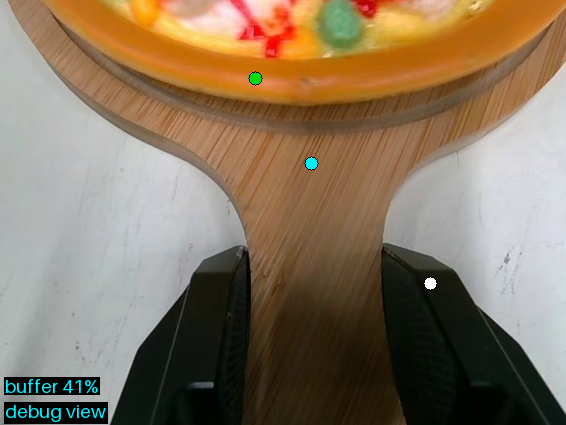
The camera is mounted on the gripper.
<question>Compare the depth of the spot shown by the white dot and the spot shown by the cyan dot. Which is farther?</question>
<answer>The spot shown by the cyan dot.</answer>
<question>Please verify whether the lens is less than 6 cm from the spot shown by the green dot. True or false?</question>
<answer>False.</answer>
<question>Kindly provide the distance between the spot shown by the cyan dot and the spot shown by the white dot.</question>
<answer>4.3 cm.</answer>
